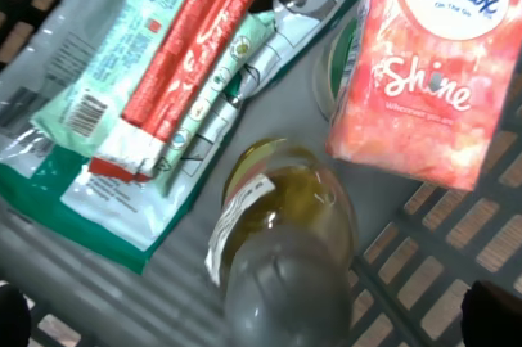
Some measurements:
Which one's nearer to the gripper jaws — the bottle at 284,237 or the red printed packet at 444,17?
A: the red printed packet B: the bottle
B
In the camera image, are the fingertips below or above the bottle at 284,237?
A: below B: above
A
